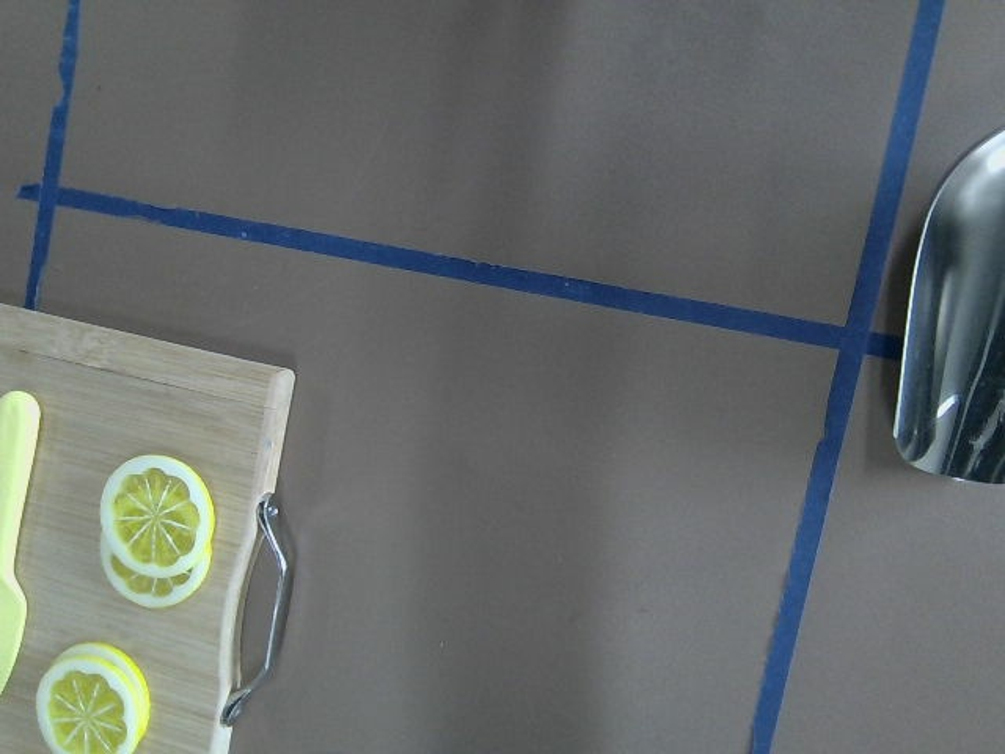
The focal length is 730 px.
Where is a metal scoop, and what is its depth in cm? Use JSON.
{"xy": [950, 401], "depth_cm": 29.3}
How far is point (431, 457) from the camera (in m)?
0.348
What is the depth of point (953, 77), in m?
0.300
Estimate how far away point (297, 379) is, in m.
0.357
